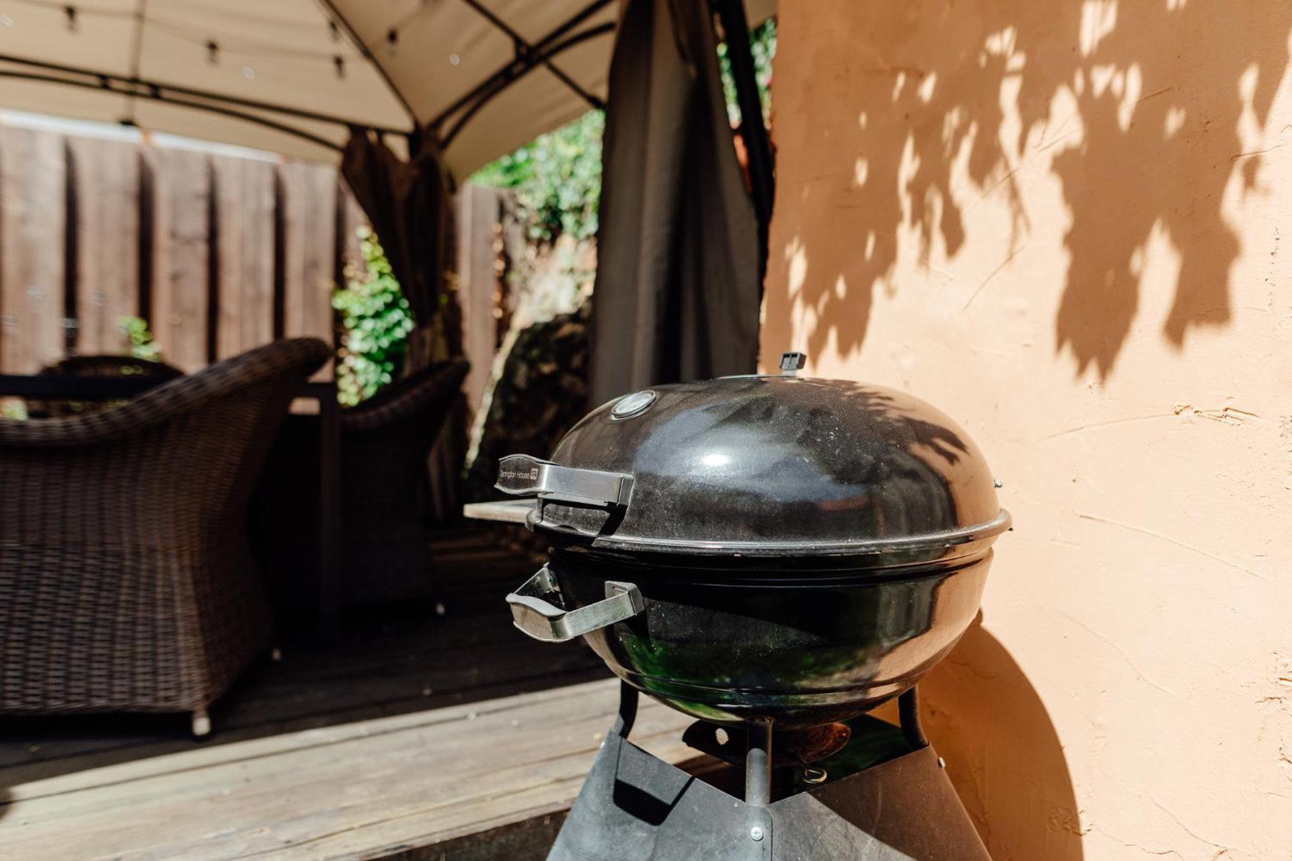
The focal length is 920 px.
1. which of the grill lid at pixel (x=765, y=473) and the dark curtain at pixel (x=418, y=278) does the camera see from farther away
the dark curtain
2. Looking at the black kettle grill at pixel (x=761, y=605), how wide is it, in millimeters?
594 millimeters
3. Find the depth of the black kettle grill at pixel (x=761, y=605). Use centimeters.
114 centimeters
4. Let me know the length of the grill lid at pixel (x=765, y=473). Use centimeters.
62 centimeters
